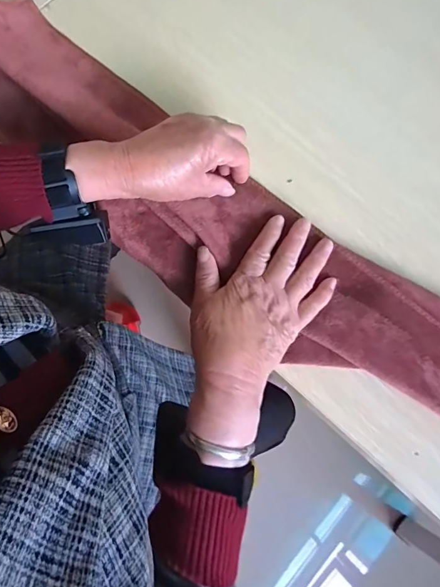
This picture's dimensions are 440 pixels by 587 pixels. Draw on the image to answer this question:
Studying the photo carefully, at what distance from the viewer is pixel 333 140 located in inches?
16.82

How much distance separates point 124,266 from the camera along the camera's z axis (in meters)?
1.078

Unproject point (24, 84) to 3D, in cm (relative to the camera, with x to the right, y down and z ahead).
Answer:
(-19.5, -20.9, 32.2)

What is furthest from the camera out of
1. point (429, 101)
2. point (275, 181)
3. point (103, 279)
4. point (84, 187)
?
point (103, 279)

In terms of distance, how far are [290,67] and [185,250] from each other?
0.249 metres

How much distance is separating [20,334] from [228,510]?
0.663ft

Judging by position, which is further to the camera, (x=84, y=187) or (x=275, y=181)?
(x=275, y=181)

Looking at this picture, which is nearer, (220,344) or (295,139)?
(220,344)

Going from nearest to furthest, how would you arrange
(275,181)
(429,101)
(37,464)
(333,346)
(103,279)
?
(37,464)
(333,346)
(275,181)
(429,101)
(103,279)

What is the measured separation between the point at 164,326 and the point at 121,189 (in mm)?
845

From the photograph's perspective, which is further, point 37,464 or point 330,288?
point 330,288

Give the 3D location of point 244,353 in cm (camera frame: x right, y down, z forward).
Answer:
(1.3, 4.5, 32.0)

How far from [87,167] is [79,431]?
195 millimetres

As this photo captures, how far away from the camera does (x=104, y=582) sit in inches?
7.30

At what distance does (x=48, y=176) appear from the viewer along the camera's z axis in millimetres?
268

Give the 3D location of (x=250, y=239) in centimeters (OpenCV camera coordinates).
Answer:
(2.1, -5.5, 36.4)

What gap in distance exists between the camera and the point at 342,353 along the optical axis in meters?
0.365

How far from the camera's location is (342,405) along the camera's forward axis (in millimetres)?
376

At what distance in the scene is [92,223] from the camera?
0.314 m

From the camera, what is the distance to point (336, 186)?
1.372 ft

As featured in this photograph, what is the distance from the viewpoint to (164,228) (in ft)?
1.187

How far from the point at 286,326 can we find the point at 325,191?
16.0cm
